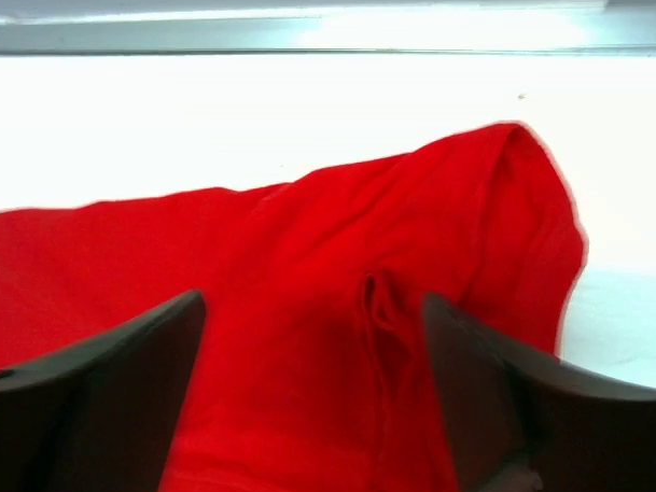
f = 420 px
Question: Under 50 centimetres from the camera, the spot at pixel [152, 121]? Write 1 for yes and 0 for no.
Answer: 1

Question: How far is it from the red cloth at [309, 346] over to the spot at pixel [152, 121]? A rough figure will do.
Answer: 18 centimetres

Question: The red cloth at [309, 346] closer than 50 centimetres to the lens? Write 1 for yes and 0 for no.
Answer: 1

Question: How far from the camera would you say the spot at pixel [248, 219] is? A rough figure will do.
Answer: 25 centimetres

Question: Could you work out the distance between the spot at pixel [406, 107] and the spot at pixel [248, 219]? A rough figure will do.
Answer: 11 centimetres

Question: What's the depth to the spot at pixel [145, 149]? A rough figure will do.
Answer: 27 centimetres

